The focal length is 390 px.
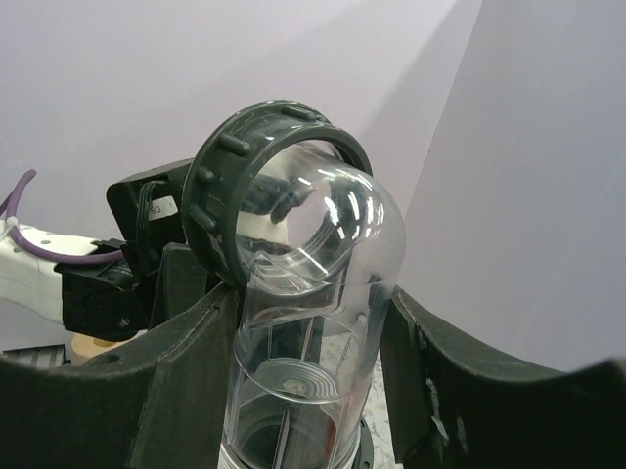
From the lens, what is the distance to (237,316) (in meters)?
0.132

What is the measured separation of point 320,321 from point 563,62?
30.50 inches

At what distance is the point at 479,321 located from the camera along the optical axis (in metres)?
0.787

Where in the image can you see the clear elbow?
(313, 245)

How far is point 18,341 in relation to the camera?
2.322ft

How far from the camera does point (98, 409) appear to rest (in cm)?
5.1

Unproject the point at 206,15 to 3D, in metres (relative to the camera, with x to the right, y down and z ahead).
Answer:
(-0.170, -0.357, 0.607)

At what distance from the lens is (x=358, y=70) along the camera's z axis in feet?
2.466

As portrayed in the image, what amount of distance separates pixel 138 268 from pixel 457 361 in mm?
269

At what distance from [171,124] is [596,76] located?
70.6cm

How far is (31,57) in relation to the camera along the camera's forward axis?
1.777ft

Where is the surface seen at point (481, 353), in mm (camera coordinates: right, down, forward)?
(35, 24, 79)

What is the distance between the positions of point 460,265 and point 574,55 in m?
0.432

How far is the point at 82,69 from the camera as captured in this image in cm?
57.2

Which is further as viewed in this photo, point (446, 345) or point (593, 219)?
point (593, 219)

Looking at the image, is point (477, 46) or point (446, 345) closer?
point (446, 345)

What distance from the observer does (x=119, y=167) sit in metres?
0.654
